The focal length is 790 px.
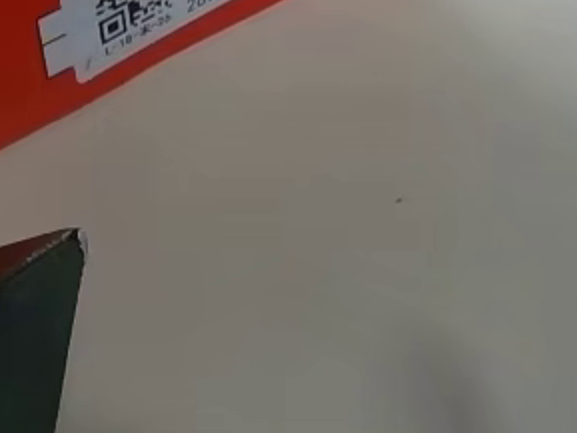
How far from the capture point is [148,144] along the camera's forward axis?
15.3cm

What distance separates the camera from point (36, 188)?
145 millimetres

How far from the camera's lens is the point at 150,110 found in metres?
0.158

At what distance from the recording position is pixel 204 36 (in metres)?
0.169

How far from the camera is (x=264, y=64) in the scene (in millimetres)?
167

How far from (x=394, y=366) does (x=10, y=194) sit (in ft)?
0.248

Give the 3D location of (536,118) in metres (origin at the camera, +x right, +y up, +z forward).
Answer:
(0.051, 0.020, 0.163)

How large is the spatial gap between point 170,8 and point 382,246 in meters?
0.063

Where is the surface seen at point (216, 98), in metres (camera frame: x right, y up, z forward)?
(-0.015, 0.024, 0.161)

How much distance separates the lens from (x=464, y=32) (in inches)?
6.97

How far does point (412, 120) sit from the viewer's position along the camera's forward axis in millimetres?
161

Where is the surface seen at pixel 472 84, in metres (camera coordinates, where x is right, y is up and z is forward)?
(0.039, 0.028, 0.168)

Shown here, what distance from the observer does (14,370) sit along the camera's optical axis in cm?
7.7

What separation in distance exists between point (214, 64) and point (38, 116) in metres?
0.038

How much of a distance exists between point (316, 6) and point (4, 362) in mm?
125

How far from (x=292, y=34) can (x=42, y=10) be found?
0.058 m

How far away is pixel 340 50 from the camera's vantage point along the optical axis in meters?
0.171
